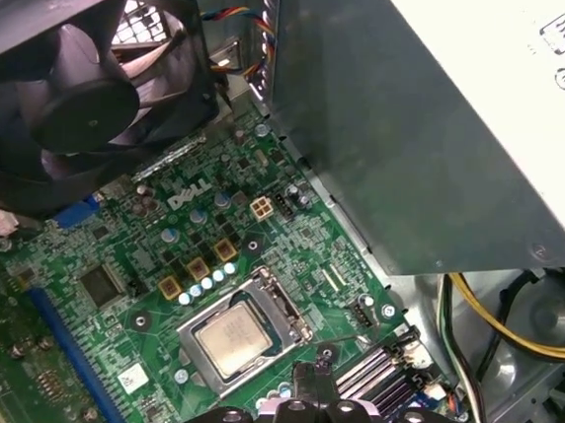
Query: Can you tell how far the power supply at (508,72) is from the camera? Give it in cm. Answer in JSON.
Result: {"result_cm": 10.0}
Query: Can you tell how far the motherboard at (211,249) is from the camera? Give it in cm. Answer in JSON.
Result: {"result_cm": 22.6}
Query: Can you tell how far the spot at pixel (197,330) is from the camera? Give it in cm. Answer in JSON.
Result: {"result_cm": 21.2}
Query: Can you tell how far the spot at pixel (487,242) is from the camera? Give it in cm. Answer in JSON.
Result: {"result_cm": 12.5}
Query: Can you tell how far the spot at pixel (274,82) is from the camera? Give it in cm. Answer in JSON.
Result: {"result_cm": 21.6}
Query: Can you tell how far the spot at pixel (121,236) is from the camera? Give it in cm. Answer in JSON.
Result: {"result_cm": 22.5}
